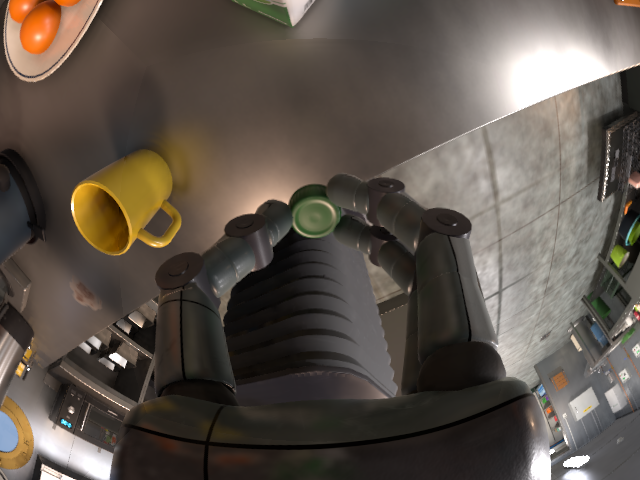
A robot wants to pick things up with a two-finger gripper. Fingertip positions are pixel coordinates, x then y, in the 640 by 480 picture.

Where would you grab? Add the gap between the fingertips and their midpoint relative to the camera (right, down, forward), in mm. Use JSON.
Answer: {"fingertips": [[115, 159], [134, 242]], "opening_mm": 90, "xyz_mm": [-185, -34, 191]}

